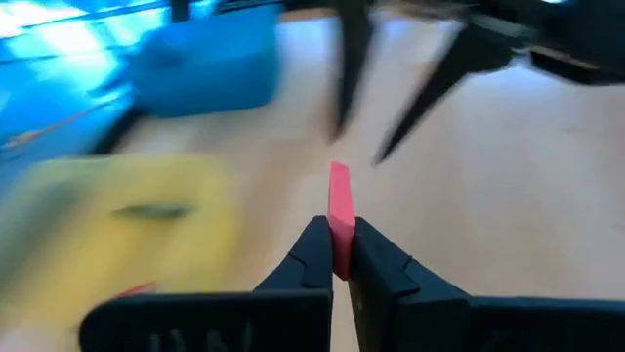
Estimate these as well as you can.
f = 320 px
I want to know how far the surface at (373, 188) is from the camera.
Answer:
26.7 cm
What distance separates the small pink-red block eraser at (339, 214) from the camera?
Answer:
9.7 cm
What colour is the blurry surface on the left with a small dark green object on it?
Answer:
It is yellow.
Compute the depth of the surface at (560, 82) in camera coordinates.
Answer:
29.9 cm
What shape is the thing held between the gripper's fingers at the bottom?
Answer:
A thin, upright block
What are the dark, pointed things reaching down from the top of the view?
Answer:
Fingers of another gripper
